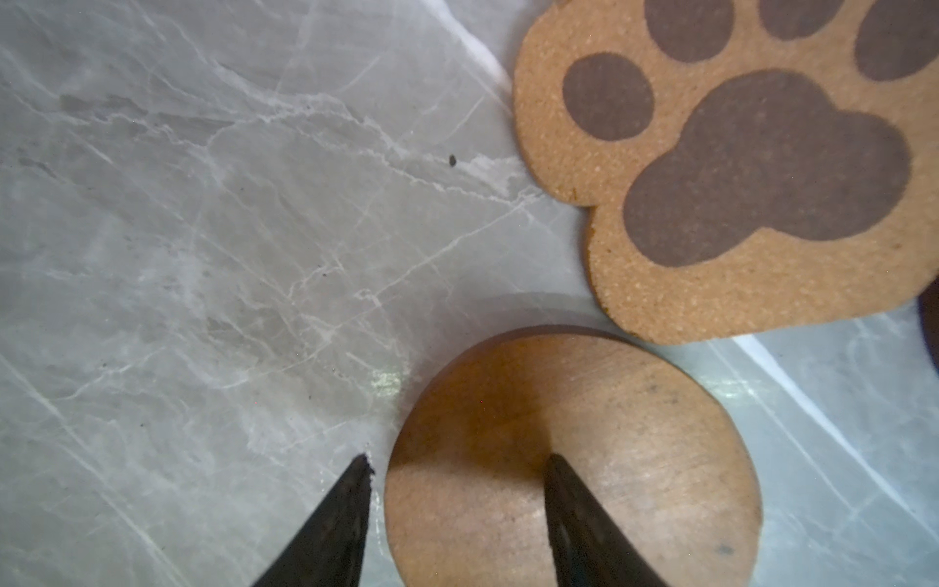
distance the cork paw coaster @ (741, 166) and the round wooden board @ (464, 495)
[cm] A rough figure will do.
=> ~12 cm.
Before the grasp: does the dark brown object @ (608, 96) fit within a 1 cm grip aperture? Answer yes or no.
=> No.
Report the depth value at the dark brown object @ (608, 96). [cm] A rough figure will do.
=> ~9 cm.
